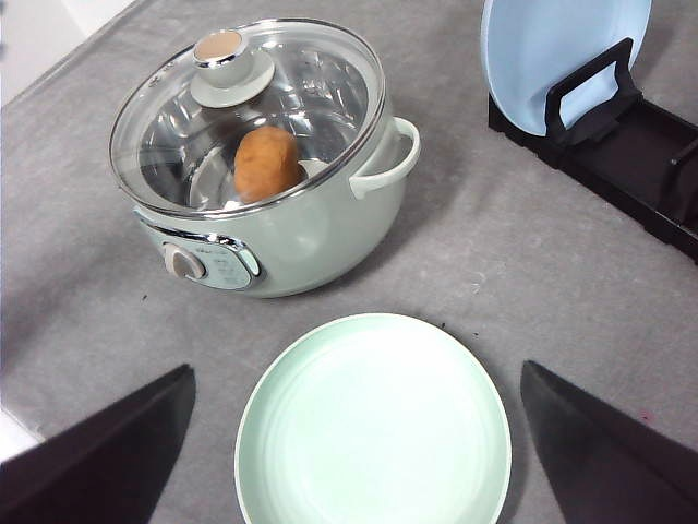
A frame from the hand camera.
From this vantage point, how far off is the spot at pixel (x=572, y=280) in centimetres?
42.0
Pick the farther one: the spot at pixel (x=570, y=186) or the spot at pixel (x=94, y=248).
spot at pixel (x=94, y=248)
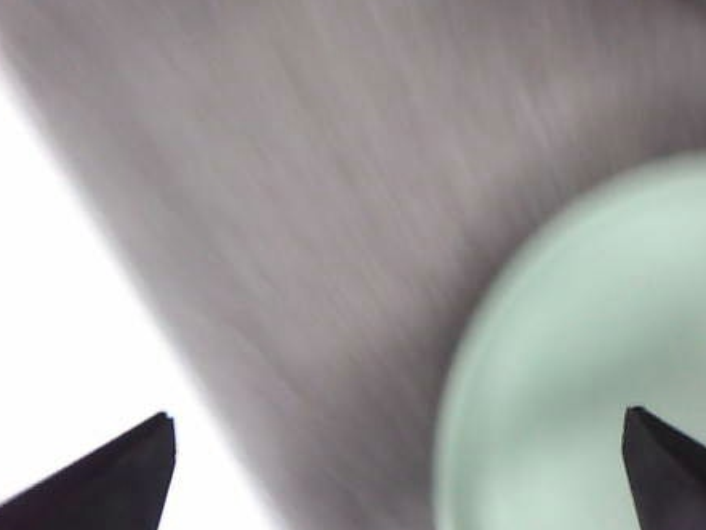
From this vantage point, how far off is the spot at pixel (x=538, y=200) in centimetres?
24.3
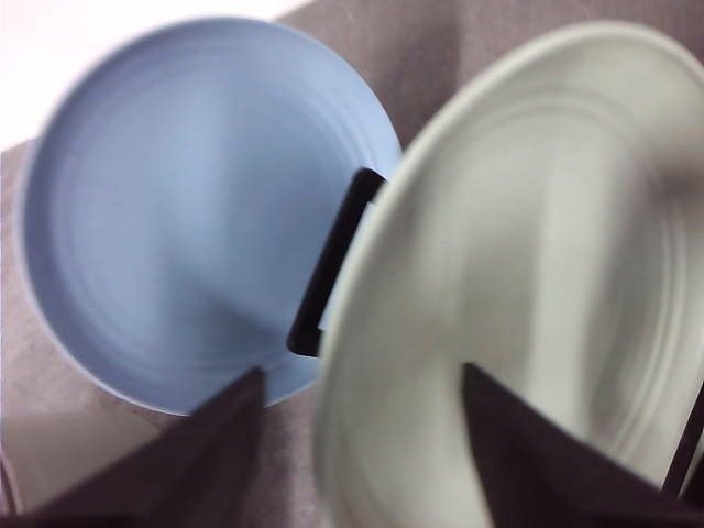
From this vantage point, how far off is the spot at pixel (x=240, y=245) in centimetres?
27.3
